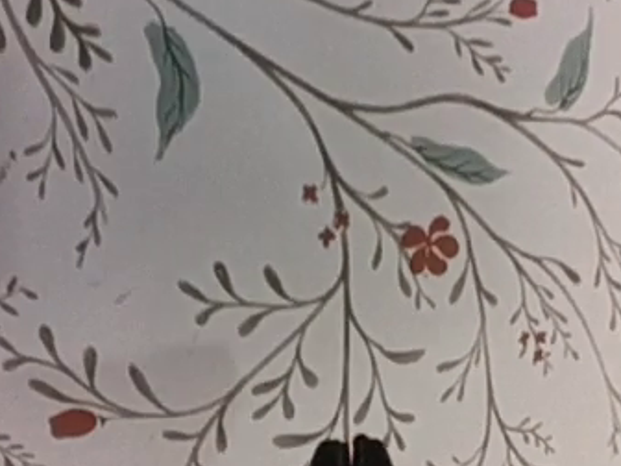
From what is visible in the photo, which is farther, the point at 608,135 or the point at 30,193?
the point at 608,135

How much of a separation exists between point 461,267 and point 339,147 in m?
0.046

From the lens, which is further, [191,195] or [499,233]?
[499,233]

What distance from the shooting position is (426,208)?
15.2 cm

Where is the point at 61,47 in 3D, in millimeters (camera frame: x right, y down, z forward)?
(-51, -36, 117)

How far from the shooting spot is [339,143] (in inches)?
5.55

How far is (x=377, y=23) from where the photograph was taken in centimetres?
14.0

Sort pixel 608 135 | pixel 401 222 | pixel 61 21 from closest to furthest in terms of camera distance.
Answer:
pixel 61 21 → pixel 401 222 → pixel 608 135

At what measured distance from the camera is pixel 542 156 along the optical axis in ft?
0.531

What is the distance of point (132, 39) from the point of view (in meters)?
0.122

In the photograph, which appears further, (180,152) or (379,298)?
(379,298)

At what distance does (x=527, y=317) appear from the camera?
168 millimetres

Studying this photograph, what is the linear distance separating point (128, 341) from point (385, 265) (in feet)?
0.203

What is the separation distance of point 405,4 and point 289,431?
4.18 inches

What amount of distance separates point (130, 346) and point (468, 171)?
9.1cm

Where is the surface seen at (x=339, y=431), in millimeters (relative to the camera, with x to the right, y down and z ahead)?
(7, 50, 153)

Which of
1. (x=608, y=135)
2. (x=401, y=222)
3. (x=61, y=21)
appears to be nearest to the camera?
(x=61, y=21)

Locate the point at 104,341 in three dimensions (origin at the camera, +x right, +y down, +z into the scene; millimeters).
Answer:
(-44, 24, 130)

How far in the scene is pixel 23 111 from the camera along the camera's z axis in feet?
0.383

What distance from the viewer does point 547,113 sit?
161 millimetres

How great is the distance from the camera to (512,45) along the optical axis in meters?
0.153

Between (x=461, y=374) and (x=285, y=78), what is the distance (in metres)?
0.090

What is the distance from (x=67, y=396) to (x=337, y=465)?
70 millimetres
